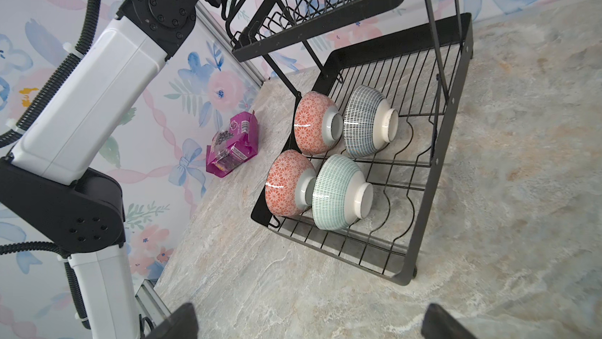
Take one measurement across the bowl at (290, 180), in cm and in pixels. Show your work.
True size: about 10.8 cm
Edge pixels: (284, 216), (296, 151)
Apparent size = sqrt((296 - 284)^2 + (216 - 151)^2) = 66 px
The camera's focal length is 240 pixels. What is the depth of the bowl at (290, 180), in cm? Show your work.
Depth = focal length * true size / apparent size = 240 * 10.8 / 66 = 39.3 cm
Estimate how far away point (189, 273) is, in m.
0.603
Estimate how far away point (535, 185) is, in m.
0.295
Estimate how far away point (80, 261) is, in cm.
30.3
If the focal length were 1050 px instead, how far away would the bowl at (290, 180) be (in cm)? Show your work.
Depth = focal length * true size / apparent size = 1050 * 10.8 / 66 = 171.8 cm
